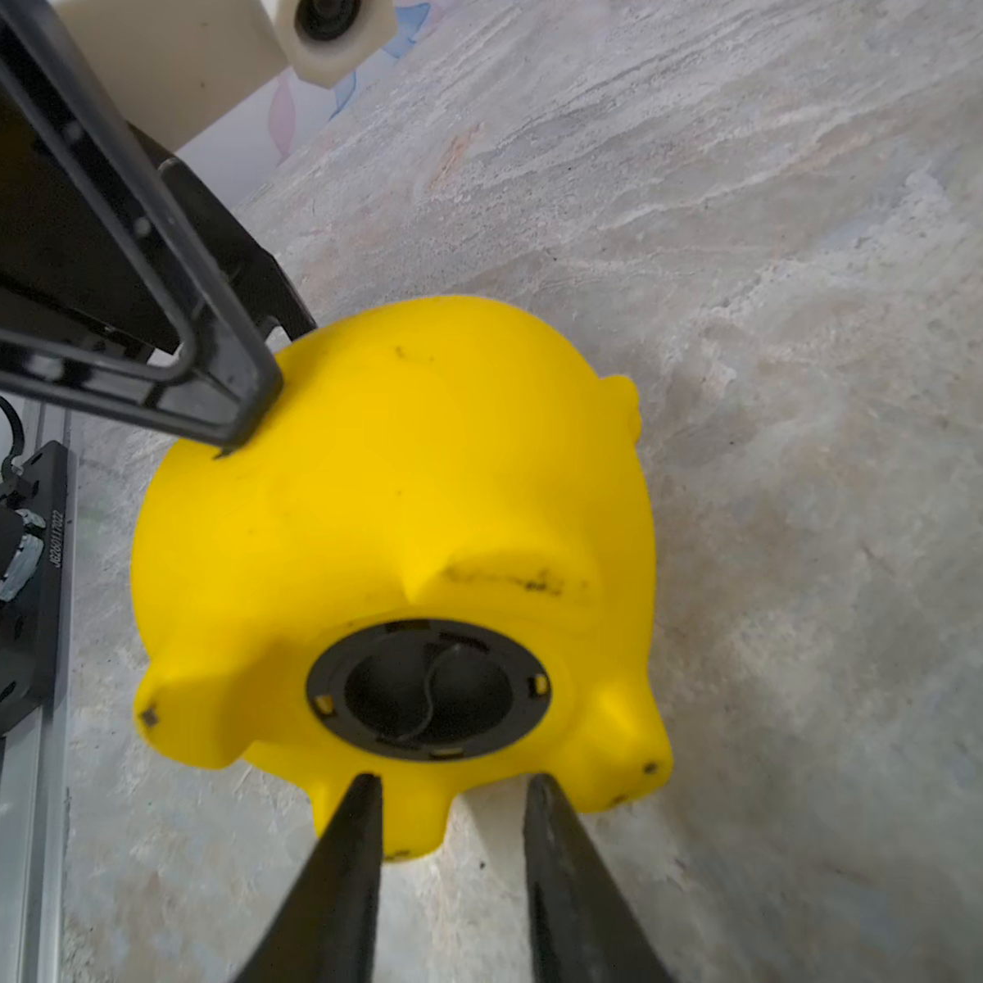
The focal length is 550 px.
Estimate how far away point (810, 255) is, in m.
0.184
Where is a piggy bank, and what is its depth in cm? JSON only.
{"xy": [391, 575], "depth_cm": 8.2}
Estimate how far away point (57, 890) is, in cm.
19.6
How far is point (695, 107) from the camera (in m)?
0.250
